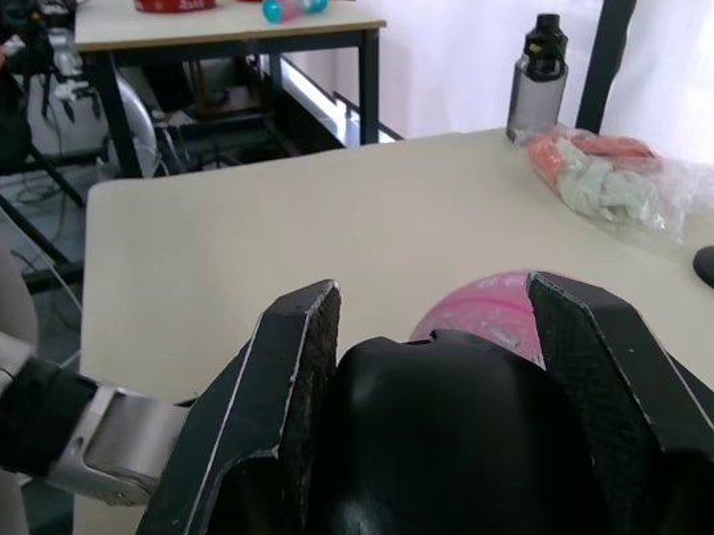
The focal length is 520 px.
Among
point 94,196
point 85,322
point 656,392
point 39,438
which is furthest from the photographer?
point 94,196

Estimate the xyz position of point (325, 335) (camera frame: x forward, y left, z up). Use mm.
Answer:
(86, 5, -11)

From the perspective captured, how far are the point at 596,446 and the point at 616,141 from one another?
0.76 metres

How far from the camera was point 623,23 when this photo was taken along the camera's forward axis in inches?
34.53

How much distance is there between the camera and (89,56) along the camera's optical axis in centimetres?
123.8

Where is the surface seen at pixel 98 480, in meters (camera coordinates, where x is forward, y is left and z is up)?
(0.293, 0.144, -0.118)

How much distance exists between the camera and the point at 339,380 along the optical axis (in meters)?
0.08

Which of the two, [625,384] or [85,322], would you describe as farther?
[85,322]

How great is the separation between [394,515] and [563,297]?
0.04 m

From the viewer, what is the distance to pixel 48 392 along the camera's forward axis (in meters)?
0.29

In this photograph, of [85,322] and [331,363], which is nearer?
[331,363]

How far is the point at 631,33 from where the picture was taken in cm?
88.0

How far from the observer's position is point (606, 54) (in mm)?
918

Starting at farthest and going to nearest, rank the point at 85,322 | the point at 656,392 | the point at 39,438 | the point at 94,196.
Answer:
the point at 94,196
the point at 85,322
the point at 39,438
the point at 656,392

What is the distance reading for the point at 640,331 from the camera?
0.220 ft

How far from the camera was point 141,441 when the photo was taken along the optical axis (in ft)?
1.01

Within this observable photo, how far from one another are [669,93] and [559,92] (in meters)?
0.21

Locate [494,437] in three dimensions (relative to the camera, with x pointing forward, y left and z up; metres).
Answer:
(0.068, -0.018, -0.023)

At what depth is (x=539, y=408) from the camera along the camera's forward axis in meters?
0.07

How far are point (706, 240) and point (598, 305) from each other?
66.9cm

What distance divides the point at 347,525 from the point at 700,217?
73.3 cm

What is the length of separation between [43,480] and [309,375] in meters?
0.29

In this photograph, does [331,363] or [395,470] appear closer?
[395,470]
